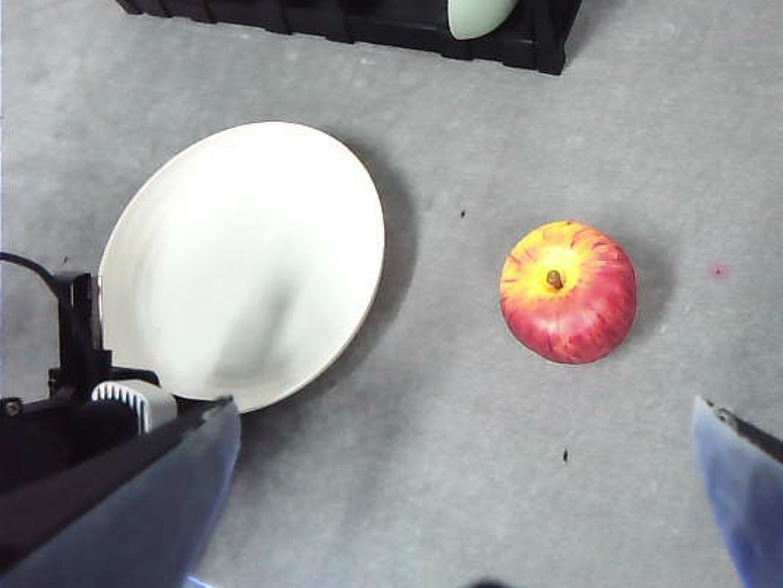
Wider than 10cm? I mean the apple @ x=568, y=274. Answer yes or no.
No.

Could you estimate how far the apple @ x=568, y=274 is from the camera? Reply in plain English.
From where the picture was taken, the apple @ x=568, y=274 is about 32.9cm away.

